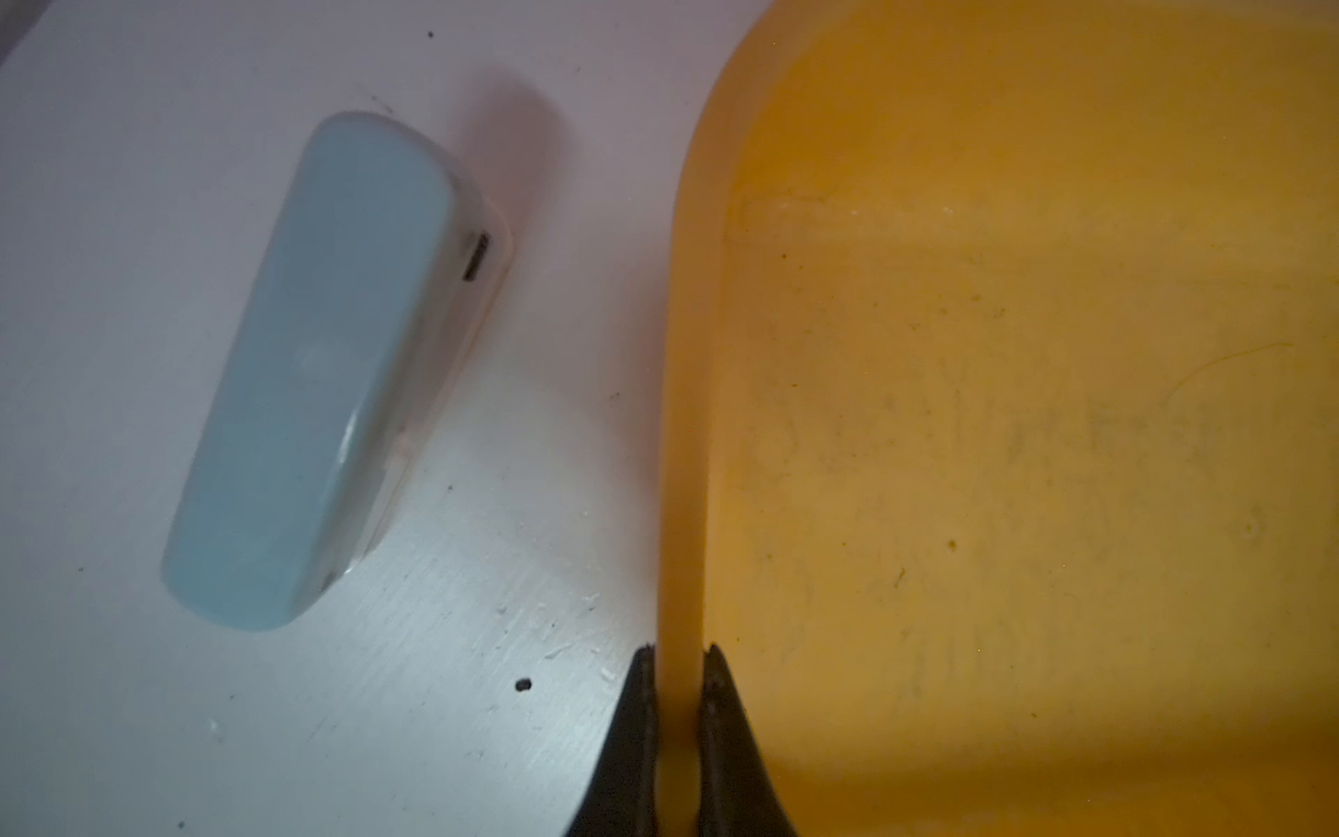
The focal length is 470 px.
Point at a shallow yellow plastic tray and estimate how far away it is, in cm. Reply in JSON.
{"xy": [1001, 501], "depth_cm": 16.0}
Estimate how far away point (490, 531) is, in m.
0.138
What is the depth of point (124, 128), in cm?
11.6
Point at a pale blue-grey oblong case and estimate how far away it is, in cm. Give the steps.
Location: (379, 228)
Endpoints: (223, 623), (416, 134)
Span in the image = sqrt((416 - 223)^2 + (623 - 134)^2) = 526 px
Real span: about 10.2 cm
Depth = focal length * real span / span in the image = 470 * 10.2 / 526 = 9.1 cm
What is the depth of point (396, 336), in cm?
9.1
